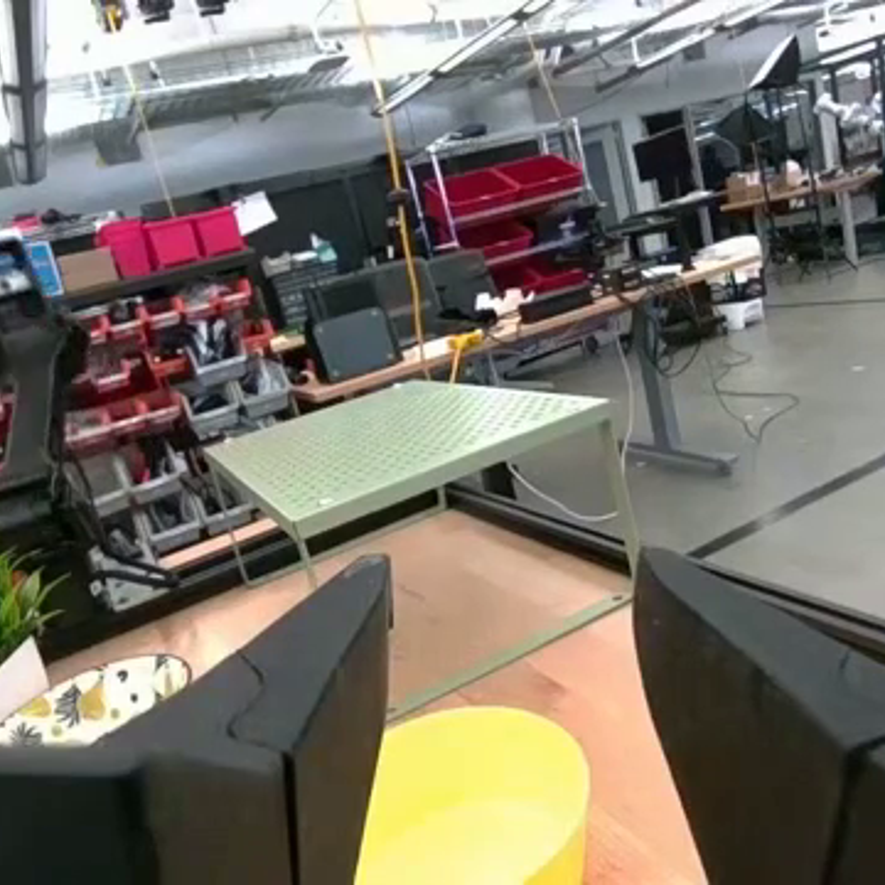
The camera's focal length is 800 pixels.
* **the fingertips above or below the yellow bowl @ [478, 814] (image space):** above
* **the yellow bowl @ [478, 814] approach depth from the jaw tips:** 18.3 cm
